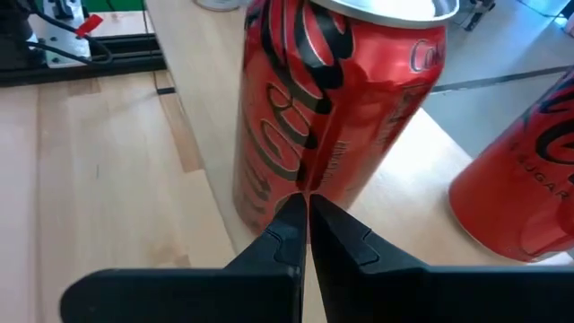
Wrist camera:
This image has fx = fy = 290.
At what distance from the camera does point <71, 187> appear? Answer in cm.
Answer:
~30.6 centimetres
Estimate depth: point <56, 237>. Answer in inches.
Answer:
~10.7 inches
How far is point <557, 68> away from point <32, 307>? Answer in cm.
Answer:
~386.2 centimetres
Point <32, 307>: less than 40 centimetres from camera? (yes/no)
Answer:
Yes
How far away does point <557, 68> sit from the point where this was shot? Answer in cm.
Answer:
~273.0 centimetres
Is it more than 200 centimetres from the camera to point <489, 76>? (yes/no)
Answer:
Yes
